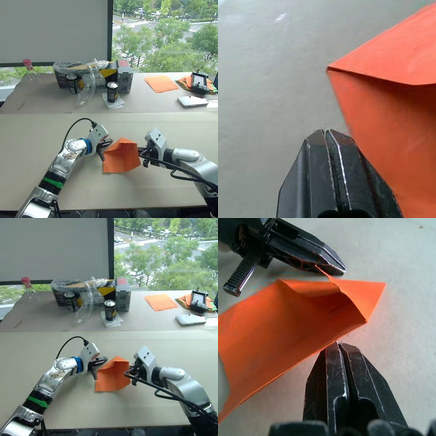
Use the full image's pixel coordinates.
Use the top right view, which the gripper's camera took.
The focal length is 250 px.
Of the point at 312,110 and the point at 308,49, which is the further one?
the point at 308,49

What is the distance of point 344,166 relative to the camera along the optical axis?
0.222ft

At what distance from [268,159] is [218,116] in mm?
34

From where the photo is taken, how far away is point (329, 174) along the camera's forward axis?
0.066 metres

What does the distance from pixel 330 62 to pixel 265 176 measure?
0.067 metres

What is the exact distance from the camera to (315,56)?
13.6cm

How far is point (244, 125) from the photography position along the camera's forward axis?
4.31 inches

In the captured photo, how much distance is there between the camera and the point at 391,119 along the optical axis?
106mm

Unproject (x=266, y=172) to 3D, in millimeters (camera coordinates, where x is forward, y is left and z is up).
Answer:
(96, 23, -25)

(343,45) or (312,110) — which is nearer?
(312,110)

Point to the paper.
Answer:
[420, 128]

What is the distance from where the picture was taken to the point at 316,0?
0.166 m

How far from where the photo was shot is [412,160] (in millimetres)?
97

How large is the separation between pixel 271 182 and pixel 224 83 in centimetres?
6.0

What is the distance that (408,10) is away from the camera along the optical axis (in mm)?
155

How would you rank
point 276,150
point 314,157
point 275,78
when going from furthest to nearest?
point 275,78
point 276,150
point 314,157

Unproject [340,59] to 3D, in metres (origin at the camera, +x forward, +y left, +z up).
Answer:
(0.132, -0.007, 0.025)

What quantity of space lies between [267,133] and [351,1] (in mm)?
105
